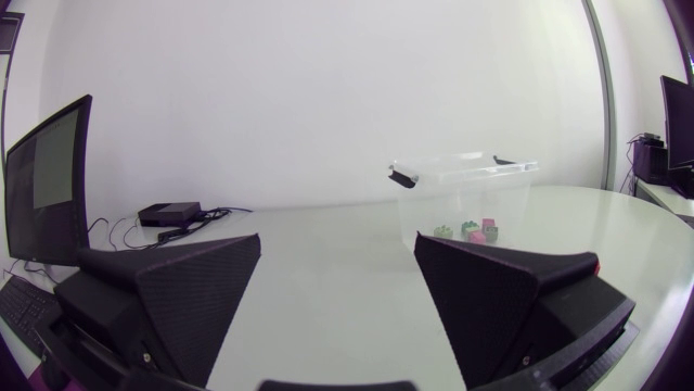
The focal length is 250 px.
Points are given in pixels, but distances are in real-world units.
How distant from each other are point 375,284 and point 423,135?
54.8 centimetres

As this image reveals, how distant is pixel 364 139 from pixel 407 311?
565mm

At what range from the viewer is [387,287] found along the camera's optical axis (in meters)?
0.37

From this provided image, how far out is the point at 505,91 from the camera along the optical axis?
2.382 ft

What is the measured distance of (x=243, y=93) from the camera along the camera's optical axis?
0.75 m

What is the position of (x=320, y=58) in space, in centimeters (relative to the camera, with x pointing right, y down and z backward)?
(-5.3, -38.3, -72.6)

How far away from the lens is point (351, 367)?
0.709 feet

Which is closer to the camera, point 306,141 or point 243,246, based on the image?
point 243,246

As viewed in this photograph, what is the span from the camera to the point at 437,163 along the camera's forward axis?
517mm

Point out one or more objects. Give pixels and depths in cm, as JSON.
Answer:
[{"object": "container", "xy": [435, 201], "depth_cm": 35.3}, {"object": "black box", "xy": [168, 213], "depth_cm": 67.4}]

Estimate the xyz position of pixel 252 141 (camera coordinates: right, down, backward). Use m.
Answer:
(-0.283, -0.118, -0.782)

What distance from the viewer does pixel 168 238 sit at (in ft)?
1.93

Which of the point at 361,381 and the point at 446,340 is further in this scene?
the point at 446,340

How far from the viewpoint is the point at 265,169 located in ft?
2.62

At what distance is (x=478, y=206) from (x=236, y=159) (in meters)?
0.73

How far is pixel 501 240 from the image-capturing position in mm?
402

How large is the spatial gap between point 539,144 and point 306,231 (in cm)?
96.9

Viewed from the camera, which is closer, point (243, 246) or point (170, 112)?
point (243, 246)
